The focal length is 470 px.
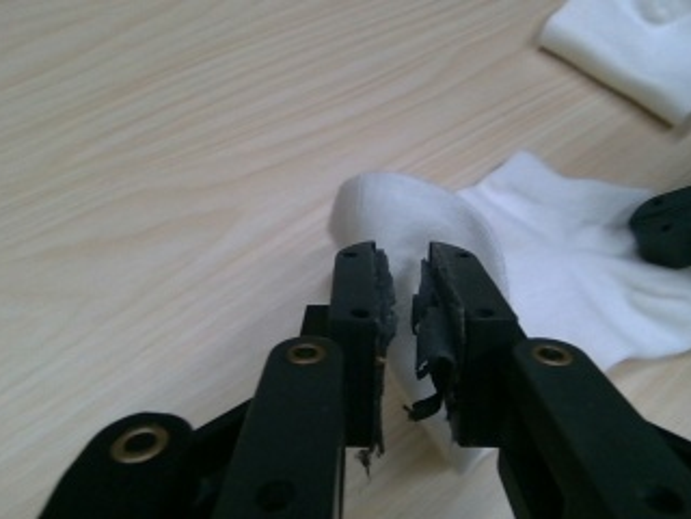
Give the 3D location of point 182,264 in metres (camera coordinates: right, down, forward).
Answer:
(-0.055, 0.002, 0.160)

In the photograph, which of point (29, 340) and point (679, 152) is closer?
point (29, 340)

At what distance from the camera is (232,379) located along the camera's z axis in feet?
0.464

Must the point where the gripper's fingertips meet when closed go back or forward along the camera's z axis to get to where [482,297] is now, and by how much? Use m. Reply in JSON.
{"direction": "back", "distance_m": 0.029}

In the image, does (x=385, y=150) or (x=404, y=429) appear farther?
(x=385, y=150)

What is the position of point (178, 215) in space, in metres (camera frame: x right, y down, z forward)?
(-0.060, -0.016, 0.171)

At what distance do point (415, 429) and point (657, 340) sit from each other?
9.3 cm

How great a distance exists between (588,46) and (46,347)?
25.9 cm

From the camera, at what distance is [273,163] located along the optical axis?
187 mm

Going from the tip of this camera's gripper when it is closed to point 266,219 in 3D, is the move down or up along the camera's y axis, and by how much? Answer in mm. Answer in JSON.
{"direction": "up", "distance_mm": 21}

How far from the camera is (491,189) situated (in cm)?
18.8

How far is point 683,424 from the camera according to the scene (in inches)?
5.69

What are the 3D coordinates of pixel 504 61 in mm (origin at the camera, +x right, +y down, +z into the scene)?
(82, -102, 237)

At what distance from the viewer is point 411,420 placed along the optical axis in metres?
0.139

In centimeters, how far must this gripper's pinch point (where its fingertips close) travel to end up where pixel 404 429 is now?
5.0

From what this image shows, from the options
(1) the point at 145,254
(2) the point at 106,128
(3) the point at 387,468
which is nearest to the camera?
(3) the point at 387,468

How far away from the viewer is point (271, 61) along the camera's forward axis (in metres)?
0.220

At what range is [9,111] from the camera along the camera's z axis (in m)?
0.190

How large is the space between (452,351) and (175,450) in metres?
0.047

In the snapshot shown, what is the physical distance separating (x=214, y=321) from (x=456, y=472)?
86 millimetres

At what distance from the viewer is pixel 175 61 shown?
0.214 metres

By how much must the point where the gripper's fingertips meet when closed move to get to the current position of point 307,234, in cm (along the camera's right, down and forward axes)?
(-2.8, -1.5, 5.9)

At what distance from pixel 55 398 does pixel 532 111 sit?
0.220 meters

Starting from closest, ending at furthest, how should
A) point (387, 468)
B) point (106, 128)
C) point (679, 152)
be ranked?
point (387, 468) < point (106, 128) < point (679, 152)

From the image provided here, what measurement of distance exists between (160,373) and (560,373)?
0.115 m

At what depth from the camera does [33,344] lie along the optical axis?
5.60 inches
